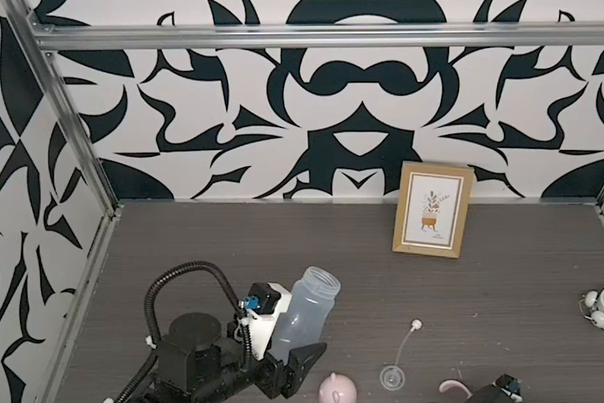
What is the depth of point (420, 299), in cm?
107.6
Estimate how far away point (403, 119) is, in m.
1.113
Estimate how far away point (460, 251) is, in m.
1.113
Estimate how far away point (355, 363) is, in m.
0.960
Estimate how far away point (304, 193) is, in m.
1.255
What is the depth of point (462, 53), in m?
0.996
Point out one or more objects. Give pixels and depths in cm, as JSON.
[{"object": "pink bottle cap dome", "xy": [337, 395], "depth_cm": 88.2}, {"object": "wooden picture frame", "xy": [434, 199], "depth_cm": 109.1}]
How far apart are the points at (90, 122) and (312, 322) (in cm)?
73.2
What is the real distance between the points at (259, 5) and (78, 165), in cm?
54.0
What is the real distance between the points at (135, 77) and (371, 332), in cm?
67.5
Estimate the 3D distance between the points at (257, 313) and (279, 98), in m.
0.588
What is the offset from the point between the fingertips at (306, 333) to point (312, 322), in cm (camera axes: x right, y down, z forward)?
1.1, -2.3, -4.8
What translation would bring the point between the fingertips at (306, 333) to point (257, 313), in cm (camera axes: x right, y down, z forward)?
-5.2, -4.2, -11.9
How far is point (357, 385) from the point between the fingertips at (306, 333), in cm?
22.6
